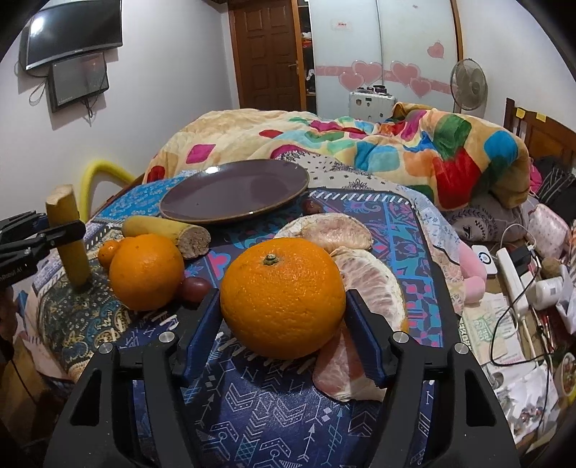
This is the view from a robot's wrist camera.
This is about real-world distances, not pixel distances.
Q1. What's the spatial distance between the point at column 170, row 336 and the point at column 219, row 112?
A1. 96.0 centimetres

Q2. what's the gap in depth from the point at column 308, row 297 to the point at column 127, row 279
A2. 3.2 centimetres

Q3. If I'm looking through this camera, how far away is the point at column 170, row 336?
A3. 7.2 centimetres

